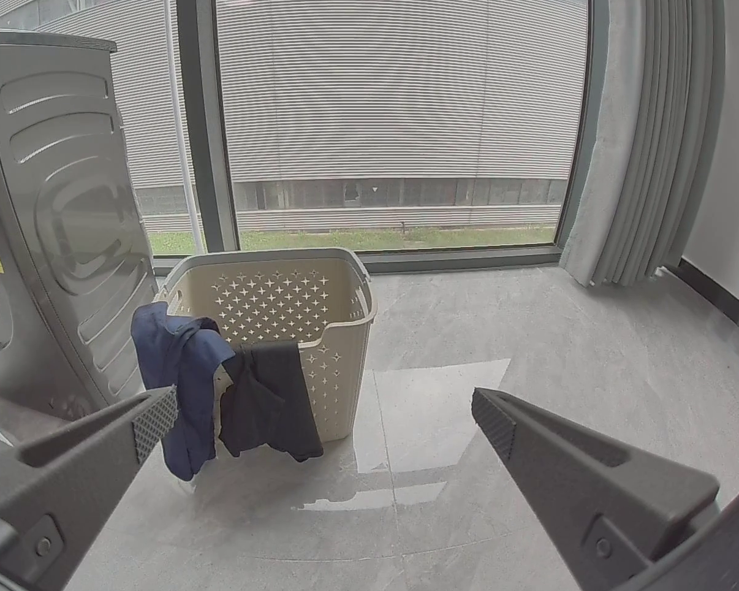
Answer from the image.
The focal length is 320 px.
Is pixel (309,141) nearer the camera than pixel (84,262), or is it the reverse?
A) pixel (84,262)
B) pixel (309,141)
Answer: A)
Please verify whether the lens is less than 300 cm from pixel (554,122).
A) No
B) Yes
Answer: B)
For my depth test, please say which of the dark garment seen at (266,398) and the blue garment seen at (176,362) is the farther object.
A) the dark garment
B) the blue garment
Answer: A)
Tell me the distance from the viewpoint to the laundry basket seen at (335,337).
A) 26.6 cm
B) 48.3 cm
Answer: B)
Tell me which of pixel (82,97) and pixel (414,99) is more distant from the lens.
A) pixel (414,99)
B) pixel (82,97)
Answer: A)
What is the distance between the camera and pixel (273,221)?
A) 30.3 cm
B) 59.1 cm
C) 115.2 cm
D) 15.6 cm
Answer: C)
